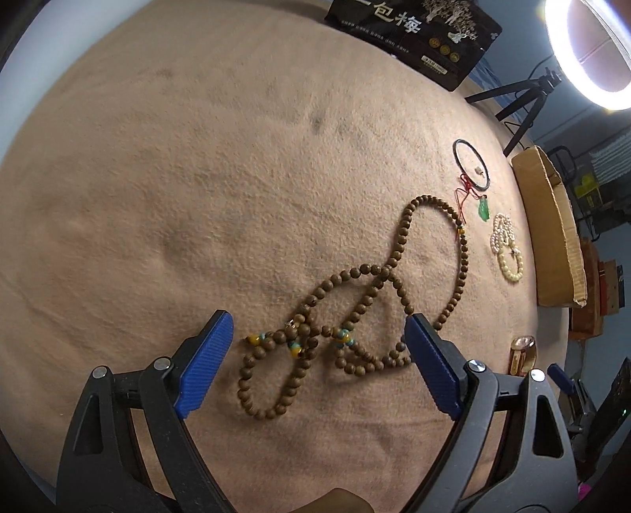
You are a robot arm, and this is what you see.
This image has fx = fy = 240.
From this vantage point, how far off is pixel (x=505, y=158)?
29.9 centimeters

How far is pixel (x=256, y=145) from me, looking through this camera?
15.1 centimeters

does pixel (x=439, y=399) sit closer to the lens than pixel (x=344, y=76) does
yes

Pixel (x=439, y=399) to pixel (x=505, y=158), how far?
41.7 centimeters

